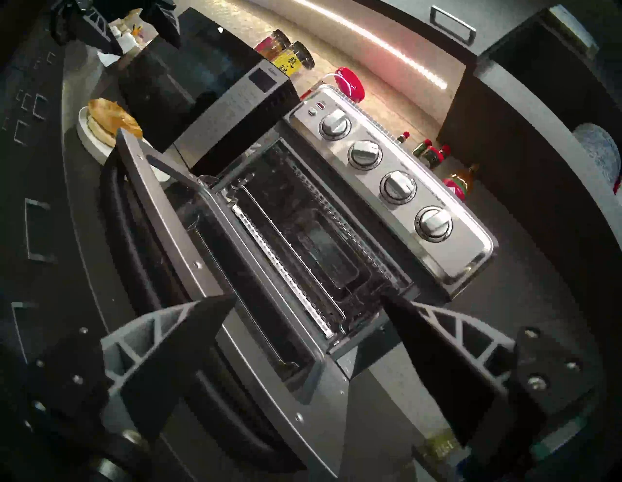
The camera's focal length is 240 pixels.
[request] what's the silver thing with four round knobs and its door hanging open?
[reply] It's a toaster oven.
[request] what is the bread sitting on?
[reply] The bread is on a white plate.
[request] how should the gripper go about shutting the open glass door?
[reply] Push the door up slowly from its outer edge near the handle, keeping the fingers clear of the hinges and the glass.
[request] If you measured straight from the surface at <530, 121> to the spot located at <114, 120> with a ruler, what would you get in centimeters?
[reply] 75.1 centimeters
